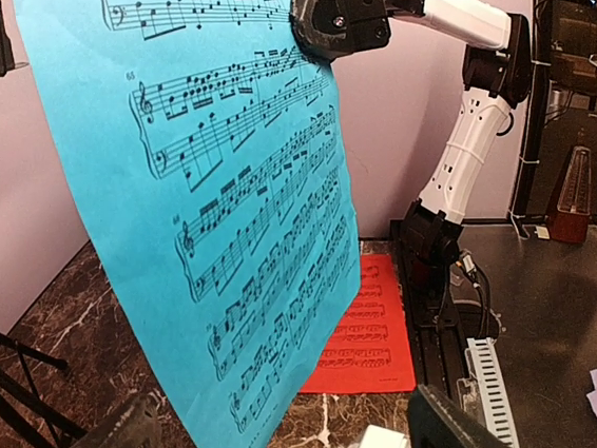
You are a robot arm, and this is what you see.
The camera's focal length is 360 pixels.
(1) How distant is the blue sheet @ 213,198 from the spot at 345,60?
Solution: Roughly 598 millimeters.
(2) Tell me how far into the scene the spot at 5,294 sits, measured from the camera.
Solution: Its depth is about 535 millimeters.
(3) How much distance separates the camera from the spot at 136,303?
Solution: Maybe 85 millimeters.
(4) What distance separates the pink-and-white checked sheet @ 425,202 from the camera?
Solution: There isn't a pink-and-white checked sheet in this view.
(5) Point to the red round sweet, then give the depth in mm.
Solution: I don't see a red round sweet.
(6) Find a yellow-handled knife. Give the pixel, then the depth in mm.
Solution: I can't find the yellow-handled knife in this picture.
